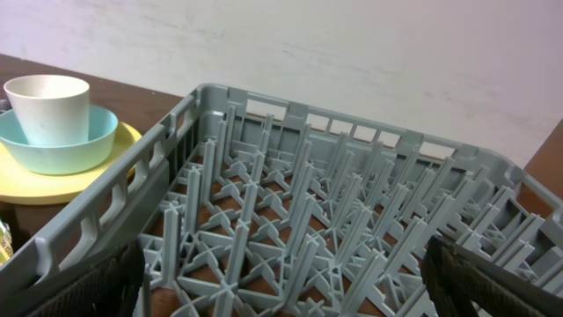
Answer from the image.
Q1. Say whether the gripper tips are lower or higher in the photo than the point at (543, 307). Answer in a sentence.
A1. The gripper tips are higher in the photo.

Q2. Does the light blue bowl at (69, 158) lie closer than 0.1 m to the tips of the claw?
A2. No.

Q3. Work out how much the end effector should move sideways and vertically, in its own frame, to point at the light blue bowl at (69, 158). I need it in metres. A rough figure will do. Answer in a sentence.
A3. To center the light blue bowl at (69, 158) on the tool axis, the gripper moves 0.23 m left and 0.06 m down.

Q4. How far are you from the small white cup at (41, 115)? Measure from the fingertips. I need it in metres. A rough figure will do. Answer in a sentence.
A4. Distance from the claw tips to the small white cup at (41, 115) is estimated at 0.34 m.

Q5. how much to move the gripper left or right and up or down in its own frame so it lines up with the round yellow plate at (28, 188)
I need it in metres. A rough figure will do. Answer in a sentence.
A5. Aligning the claw with the round yellow plate at (28, 188) in the gripper's frame takes 0.27 m left and 0.08 m down.

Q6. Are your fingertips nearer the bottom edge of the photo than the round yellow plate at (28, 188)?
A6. Yes.

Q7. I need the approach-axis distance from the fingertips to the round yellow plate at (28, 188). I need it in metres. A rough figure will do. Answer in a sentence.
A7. Depth-wise, along the approach, the round yellow plate at (28, 188) lies in front of the fingers by 0.18 m.

